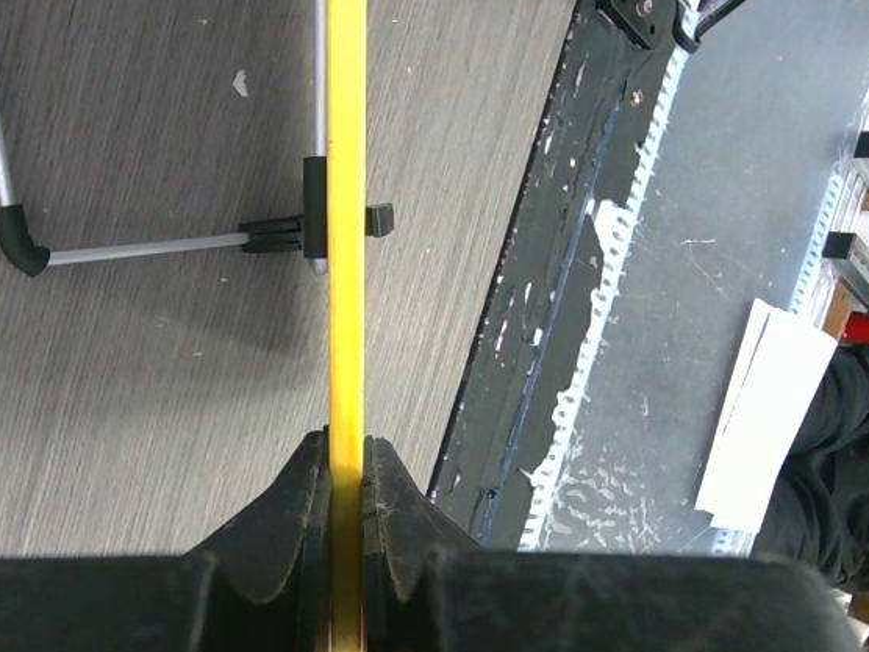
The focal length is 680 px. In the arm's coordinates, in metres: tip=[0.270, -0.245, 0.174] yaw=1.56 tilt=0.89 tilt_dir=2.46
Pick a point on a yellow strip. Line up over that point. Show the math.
Yellow strip: at (347, 105)
Spot straight below the gripper: (110, 342)
Gap right in the image ≈ -0.021 m (measured in the arm's xy plane; from this camera angle, the point appears right of the landing spot)
Gap up in the image ≈ 0.066 m
Image right, in the arm's axes = (cos(yaw), sin(yaw)) = (cos(1.56), sin(1.56)) = (0.011, 1.000)
Image up, in the arm's axes = (-sin(yaw), cos(yaw)) = (-1.000, 0.011)
Move = gap right * image right + gap up * image up = -0.021 * (0.011, 1.000) + 0.066 * (-1.000, 0.011) = (-0.066, -0.020) m
Goal = tip + move = (0.270, -0.245) + (-0.066, -0.020) = (0.204, -0.265) m
Distance to move = sqrt((-0.066)^2 + (-0.020)^2) = 0.069 m
Lined up to begin with (within 0.02 m)? 0.069 >= 0.02, so no
